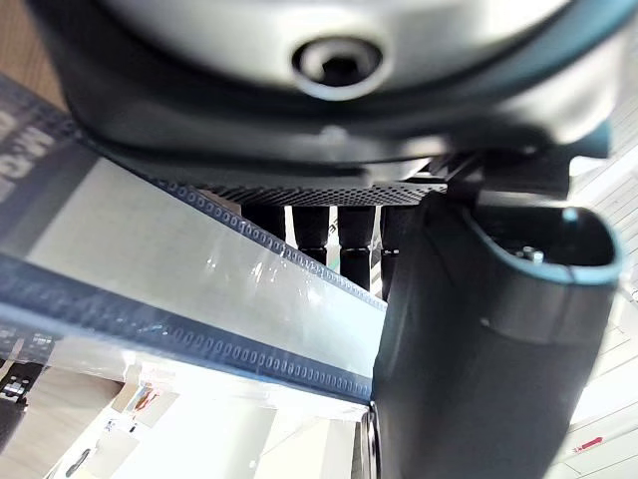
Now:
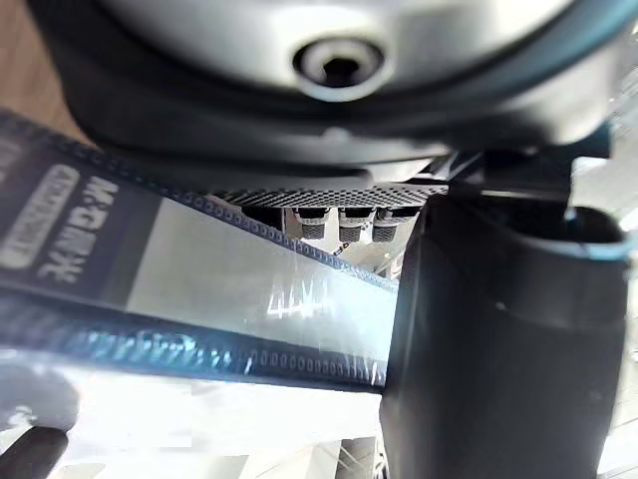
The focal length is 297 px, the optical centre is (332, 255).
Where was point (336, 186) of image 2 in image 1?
on the gripper
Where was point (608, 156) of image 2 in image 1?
on the gripper
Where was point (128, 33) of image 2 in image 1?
on the gripper
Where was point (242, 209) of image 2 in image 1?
on the gripper
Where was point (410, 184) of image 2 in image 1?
on the gripper
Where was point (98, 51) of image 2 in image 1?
on the gripper
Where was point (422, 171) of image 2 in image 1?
on the gripper
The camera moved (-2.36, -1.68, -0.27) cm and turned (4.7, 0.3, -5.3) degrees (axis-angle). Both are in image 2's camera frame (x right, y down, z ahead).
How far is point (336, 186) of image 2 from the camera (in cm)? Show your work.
Match in image 1: it moves with the camera, so can't triangulate
Estimated depth ≈ 6.0 cm
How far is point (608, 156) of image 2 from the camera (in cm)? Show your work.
Match in image 1: it moves with the camera, so can't triangulate
Estimated depth ≈ 4.9 cm
